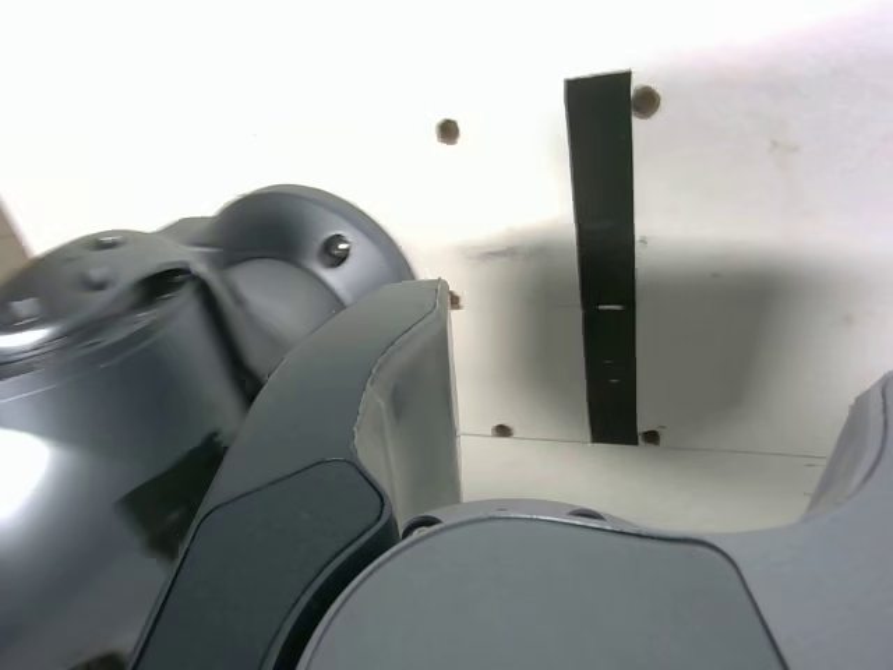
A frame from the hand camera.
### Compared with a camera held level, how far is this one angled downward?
Approximately 54 deg.

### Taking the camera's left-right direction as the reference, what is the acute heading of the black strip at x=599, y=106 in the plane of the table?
Approximately 79 deg.

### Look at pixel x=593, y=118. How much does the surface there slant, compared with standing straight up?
Approximately 90 deg.

